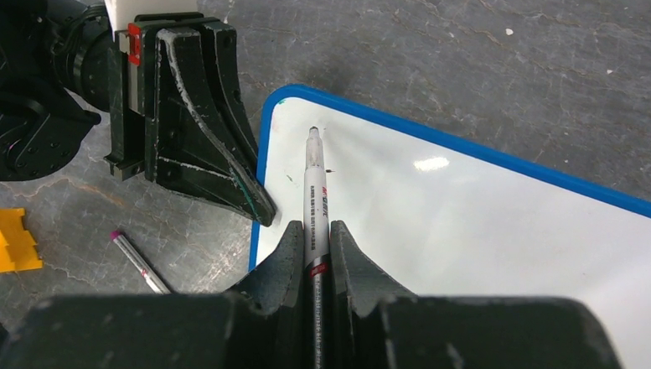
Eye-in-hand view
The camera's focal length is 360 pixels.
Q1. Is it the spot at pixel <490, 194> or the spot at pixel <241, 361> that's farther from the camera?
A) the spot at pixel <490, 194> B) the spot at pixel <241, 361>
A1. A

Q2. Is it the spot at pixel <328, 125> or the spot at pixel <43, 231> that's farther from the camera?
A) the spot at pixel <43, 231> B) the spot at pixel <328, 125>
A2. A

Q3. Is it the spot at pixel <620, 336> or the spot at pixel <0, 301> that's farther from the camera?
A) the spot at pixel <0, 301> B) the spot at pixel <620, 336>
A3. A

Q4. Where along the depth axis is the spot at pixel <486, 2>, counting from the camera?
A) 359 millimeters B) 54 millimeters C) 191 millimeters D) 101 millimeters
A4. A

Q5. Judging from the image, how far is the spot at pixel <241, 361> from the spot at pixel <486, 2>?
A) 897 millimeters B) 417 millimeters
A5. B

Q6. Distance from the spot at pixel <490, 194> to the spot at pixel <620, 336>?
A) 60 millimeters B) 112 millimeters
A6. B

Q7. Please determine how far apart the spot at pixel <0, 301> and the spot at pixel <328, 125> are.
A) 395 millimeters B) 261 millimeters
A7. A

